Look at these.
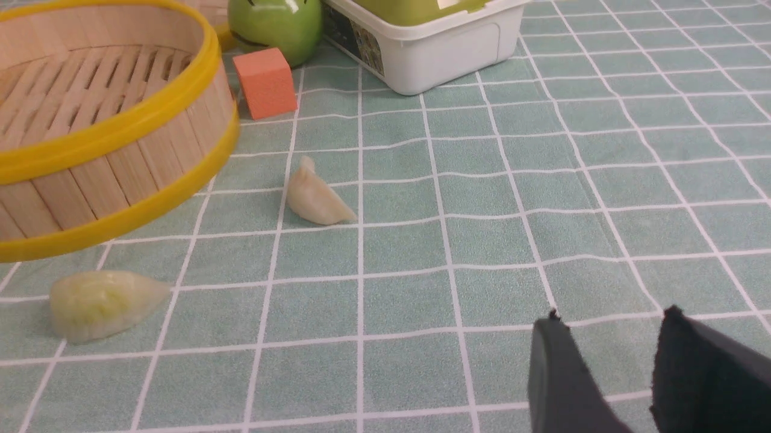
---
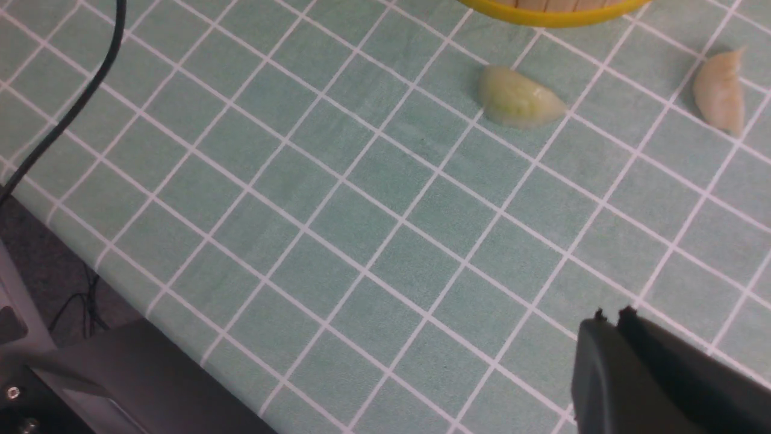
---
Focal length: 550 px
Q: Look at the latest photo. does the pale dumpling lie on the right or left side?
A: right
